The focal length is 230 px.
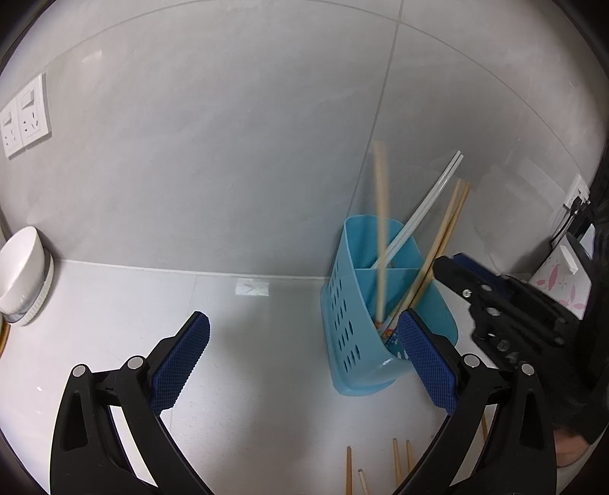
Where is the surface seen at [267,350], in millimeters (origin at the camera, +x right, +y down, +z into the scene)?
(-42, 117, 263)

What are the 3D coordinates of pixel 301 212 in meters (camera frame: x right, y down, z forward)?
(-0.001, -0.045, 0.258)

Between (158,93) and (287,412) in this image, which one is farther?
(287,412)

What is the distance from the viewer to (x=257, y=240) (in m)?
0.284

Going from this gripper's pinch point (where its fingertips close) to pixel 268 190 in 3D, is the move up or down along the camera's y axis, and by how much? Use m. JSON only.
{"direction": "up", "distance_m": 0.099}

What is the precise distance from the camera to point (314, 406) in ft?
0.727

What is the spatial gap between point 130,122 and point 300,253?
0.840 feet

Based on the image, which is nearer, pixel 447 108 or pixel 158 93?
pixel 158 93

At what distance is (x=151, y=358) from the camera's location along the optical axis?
6.6 centimetres

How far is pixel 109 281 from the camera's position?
27.9 cm

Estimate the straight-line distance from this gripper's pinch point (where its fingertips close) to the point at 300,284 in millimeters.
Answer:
209

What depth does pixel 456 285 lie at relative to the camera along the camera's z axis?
5.26 inches

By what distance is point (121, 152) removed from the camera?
0.573 feet

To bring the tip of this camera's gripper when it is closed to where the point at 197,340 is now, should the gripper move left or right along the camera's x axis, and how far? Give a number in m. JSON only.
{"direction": "left", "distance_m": 0.046}

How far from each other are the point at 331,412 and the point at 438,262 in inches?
7.70

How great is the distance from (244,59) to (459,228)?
0.341 metres

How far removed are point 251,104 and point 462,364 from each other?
22.1cm

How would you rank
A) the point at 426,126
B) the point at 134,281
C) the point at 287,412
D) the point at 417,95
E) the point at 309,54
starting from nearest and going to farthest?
1. the point at 309,54
2. the point at 417,95
3. the point at 426,126
4. the point at 287,412
5. the point at 134,281

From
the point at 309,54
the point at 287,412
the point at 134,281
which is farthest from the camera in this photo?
the point at 134,281

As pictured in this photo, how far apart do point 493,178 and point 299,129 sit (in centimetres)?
26.4

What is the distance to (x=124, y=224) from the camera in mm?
242

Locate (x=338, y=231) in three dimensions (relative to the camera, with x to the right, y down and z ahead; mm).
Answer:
(44, -26, 283)

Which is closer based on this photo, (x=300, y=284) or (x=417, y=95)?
(x=417, y=95)

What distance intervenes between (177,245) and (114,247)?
0.384 feet

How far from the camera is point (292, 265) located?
32.3 cm

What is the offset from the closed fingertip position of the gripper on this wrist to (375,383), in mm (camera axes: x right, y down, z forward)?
(72, 93, 67)

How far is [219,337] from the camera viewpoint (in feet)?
0.863
